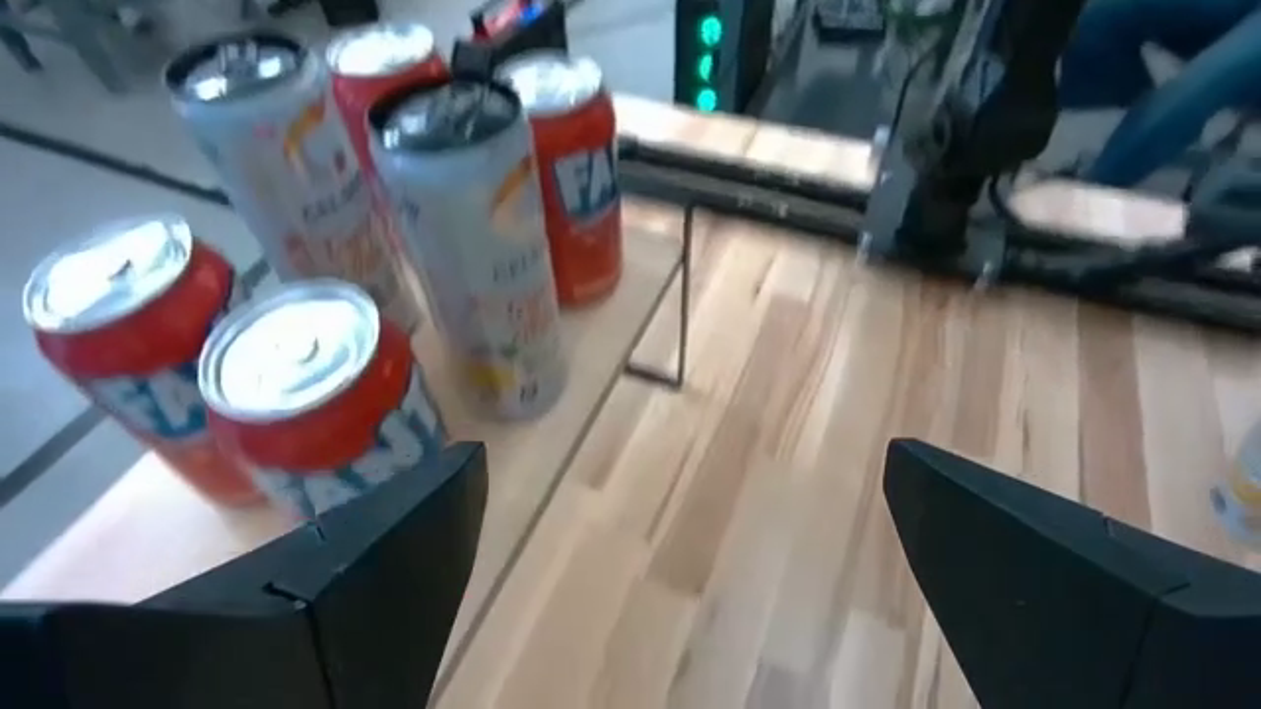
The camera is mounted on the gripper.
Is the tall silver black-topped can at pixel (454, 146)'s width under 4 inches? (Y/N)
Y.
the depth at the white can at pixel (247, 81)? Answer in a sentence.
In this image, the depth of the white can at pixel (247, 81) is roughly 9.5 inches.
